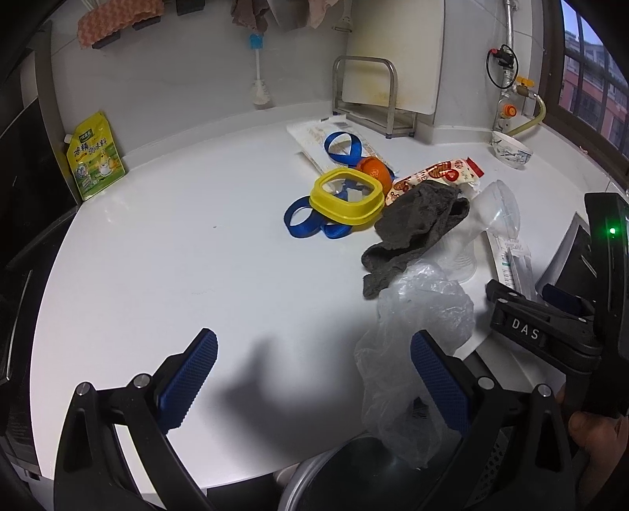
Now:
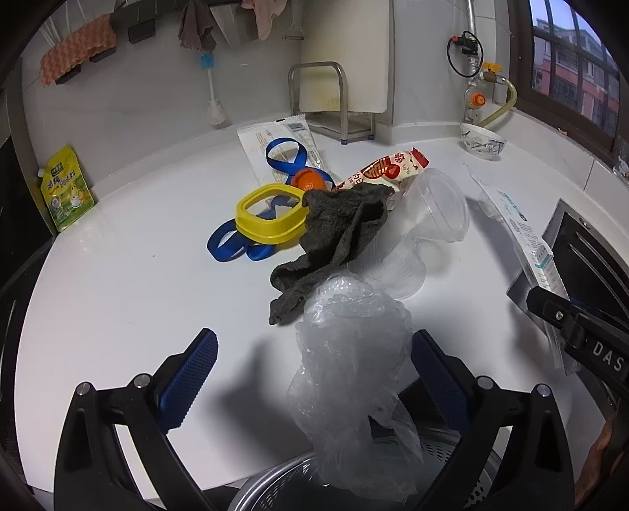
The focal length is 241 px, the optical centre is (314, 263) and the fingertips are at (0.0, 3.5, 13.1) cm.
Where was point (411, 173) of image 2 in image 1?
[468, 180]
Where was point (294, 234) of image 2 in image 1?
[371, 218]
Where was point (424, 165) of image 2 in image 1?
[480, 174]
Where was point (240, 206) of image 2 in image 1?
[318, 185]
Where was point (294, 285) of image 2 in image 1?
[390, 262]
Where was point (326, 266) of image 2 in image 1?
[420, 248]
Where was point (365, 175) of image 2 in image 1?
[429, 174]
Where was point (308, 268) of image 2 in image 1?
[405, 248]
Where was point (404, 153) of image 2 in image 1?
[463, 162]
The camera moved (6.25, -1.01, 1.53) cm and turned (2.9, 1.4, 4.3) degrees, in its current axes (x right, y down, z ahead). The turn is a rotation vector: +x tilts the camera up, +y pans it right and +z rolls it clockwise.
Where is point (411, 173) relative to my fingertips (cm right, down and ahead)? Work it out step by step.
In image 1: (468, 180)
Lens distortion: too large to triangulate
Depth ≈ 19.6 cm
Right of the camera ≈ 8.8 cm
Down from the camera ≈ -8.2 cm
Offset = (right, down, depth) − fingertips = (8.8, -8.2, 19.6) − (0.0, 3.5, 13.1) = (8.8, -11.7, 6.5) cm
If I closed now, would that point be between the fingertips? no
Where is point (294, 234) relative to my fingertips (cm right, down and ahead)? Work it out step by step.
In image 1: (371, 218)
Lens distortion: small
Corrected for the turn = (371, 218) rotated by (-2.9, -1.4, -4.3) degrees = (361, 227)
Parallax in x = 361 − 294 = 67 px
Pixels from centre = 361 − 314 = 47 px
Depth = (focal length × move right − pixels from centre × move ahead) / parallax = (241 × 6.25 − 47 × 1.53) / 67 = (1506.25 − 71.91) / 67 = 1434.34 / 67 = 21.4 cm
Right of the camera = (x − centre x) × depth / focal length = (294 − 314) × 21.4 / 241 = -1.8 cm
Down from the camera = (y − centre y) × depth / focal length = (234 − 263) × 21.4 / 241 = -2.6 cm
Offset = (right, down, depth) − fingertips = (-1.8, -2.6, 21.4) − (0.0, 3.5, 13.1) = (-1.8, -6.1, 8.3) cm
If I closed now, would that point be between the fingertips? no
